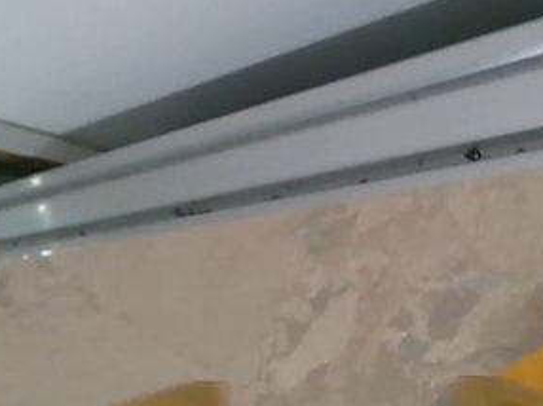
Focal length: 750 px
Operator: What's the distance to pixel <412, 48> from the camera position? Answer in centimeters. Leave out the unit.
Robot: 38.2
Operator: Estimate the camera's range to pixel <346, 36>. Answer in centimeters. Leave out the unit.
Robot: 37.4
Operator: Camera-wise, pixel <371, 84> or pixel <130, 118>, which is closer?
Robot: pixel <371, 84>
Operator: Please give distance of pixel <412, 48> from pixel <257, 331>. Answer in centimeters. Leave out the unit.
Robot: 17.0
Operator: distance camera pixel <257, 331>
Answer in centimeters. Leave out the unit.
Robot: 30.9
Operator: Roughly how far is pixel <139, 8> from pixel <371, 84> in the actual scene? Answer in centimeters. Leave out the unit.
Robot: 12.4
Operator: What's the camera depth reading for pixel <139, 8>? Answer in centimeters. Leave out the unit.
Robot: 35.8
Operator: Give me the depth of pixel <92, 382>. Answer in centimeters. Leave out the unit.
Robot: 38.9
